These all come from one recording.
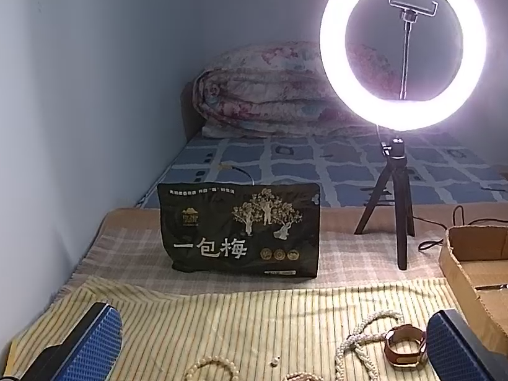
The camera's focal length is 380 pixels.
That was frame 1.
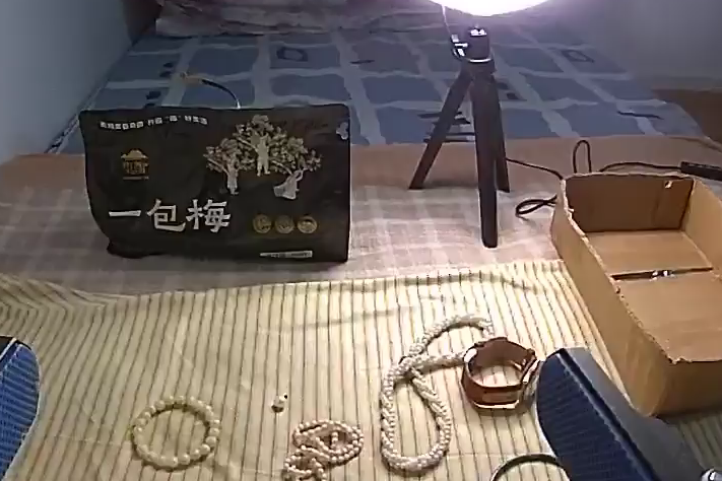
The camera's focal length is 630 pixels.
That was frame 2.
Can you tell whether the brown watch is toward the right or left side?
right

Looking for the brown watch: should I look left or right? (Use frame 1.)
right

